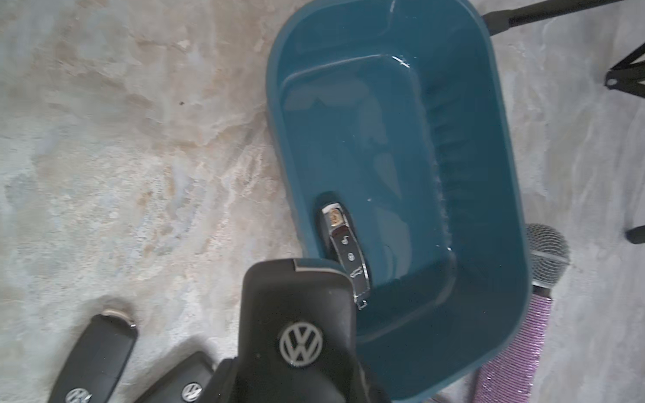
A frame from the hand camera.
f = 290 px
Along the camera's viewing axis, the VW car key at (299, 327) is 7.6 centimeters out.
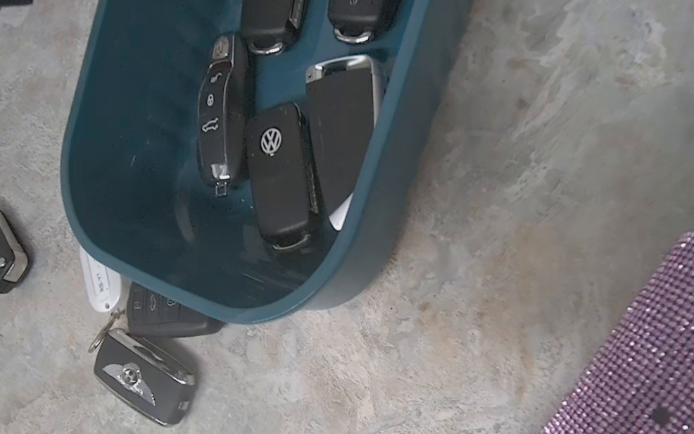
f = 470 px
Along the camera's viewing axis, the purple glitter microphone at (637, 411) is 13.7 centimeters out.
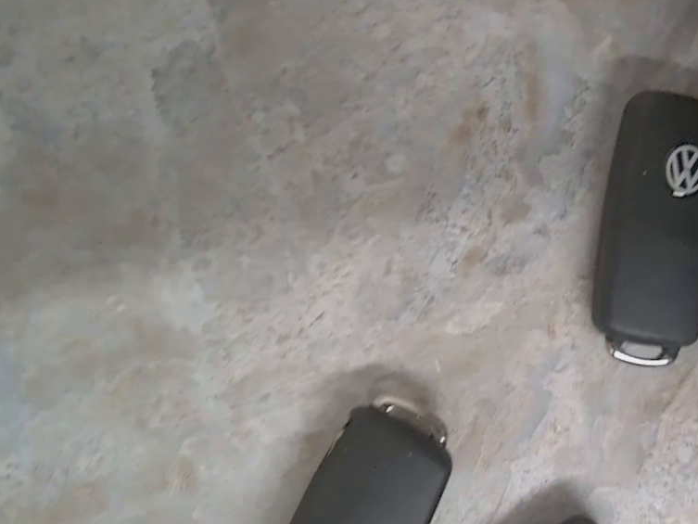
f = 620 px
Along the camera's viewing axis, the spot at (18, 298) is 18.0 centimeters out.
